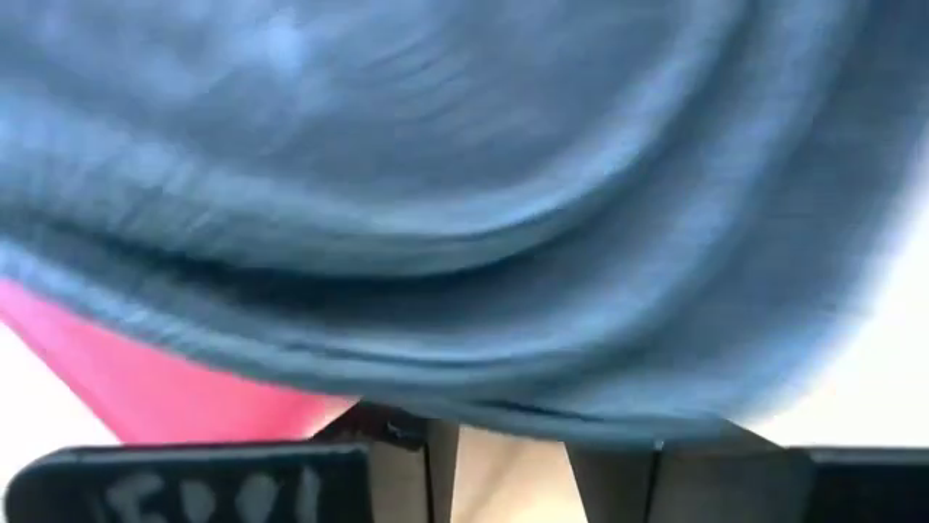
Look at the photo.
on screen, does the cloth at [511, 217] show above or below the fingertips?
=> above
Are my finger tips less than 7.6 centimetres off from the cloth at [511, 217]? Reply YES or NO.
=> YES
